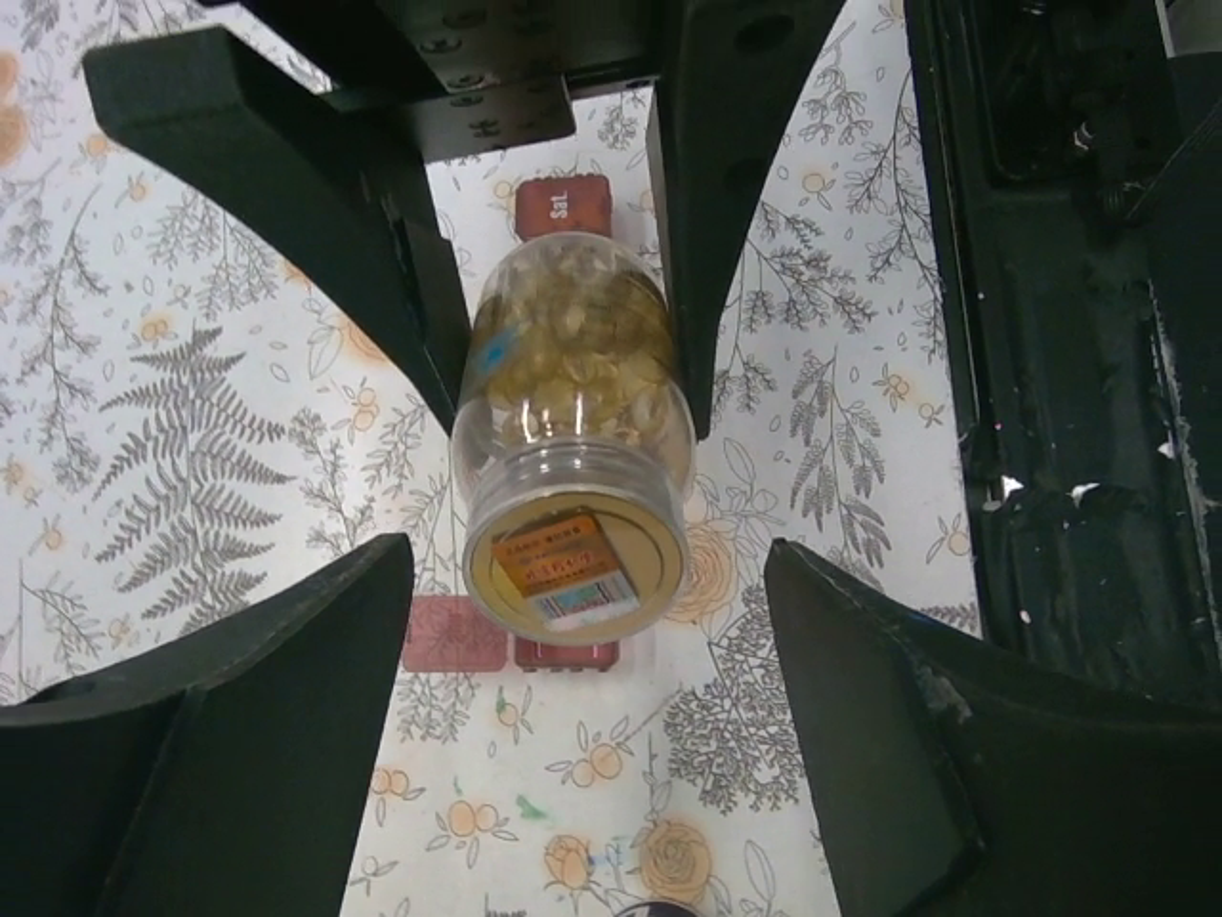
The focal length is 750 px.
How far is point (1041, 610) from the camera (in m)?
0.271
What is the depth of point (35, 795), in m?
0.052
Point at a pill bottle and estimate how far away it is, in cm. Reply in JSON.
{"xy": [575, 438], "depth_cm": 13.0}
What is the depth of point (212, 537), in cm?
33.0
